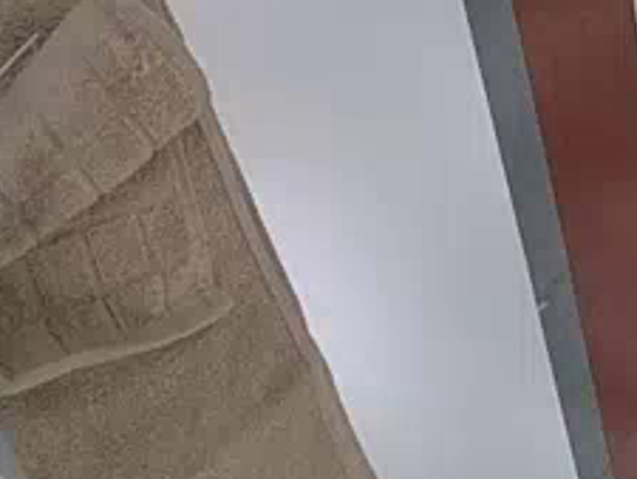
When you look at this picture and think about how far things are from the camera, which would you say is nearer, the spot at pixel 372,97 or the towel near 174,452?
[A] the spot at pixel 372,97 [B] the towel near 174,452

[B]

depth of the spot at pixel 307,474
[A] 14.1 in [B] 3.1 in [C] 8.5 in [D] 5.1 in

[A]

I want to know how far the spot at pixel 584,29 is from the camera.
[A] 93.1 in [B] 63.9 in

[A]

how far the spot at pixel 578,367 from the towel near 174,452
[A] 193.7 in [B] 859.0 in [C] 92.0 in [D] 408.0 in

[C]

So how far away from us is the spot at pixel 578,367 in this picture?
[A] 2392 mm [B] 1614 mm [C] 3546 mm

[A]

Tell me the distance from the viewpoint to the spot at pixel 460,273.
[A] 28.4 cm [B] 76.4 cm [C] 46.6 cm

[C]

